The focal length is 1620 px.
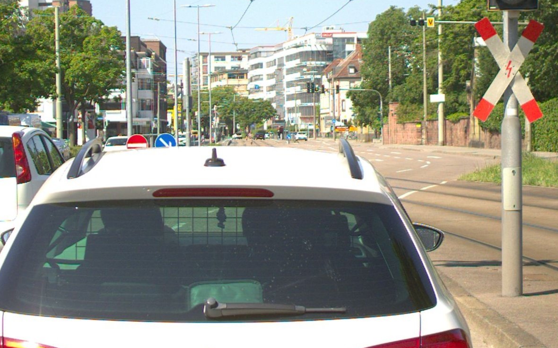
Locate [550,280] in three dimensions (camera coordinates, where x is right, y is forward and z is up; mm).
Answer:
(2404, 14414, -937)

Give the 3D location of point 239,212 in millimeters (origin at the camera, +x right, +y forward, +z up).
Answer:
(-115, 4688, -110)

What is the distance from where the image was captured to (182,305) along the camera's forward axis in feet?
14.5

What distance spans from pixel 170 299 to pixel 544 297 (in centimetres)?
899

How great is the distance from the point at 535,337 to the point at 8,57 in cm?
6496

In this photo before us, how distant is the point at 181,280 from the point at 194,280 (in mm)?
38

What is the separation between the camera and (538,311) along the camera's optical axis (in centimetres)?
1196

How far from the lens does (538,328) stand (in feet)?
35.8

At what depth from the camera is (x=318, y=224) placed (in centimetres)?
450

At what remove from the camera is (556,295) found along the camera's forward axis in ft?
42.6

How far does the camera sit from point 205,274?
14.8ft

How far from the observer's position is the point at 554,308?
1223 cm

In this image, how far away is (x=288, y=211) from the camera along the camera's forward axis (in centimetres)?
467

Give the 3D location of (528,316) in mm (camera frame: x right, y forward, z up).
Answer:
(1788, 11631, -1012)

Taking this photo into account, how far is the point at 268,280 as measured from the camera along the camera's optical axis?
4546 mm
